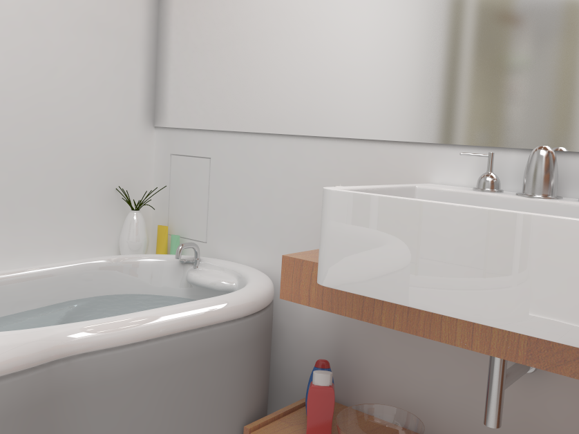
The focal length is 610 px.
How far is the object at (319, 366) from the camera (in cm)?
191.2
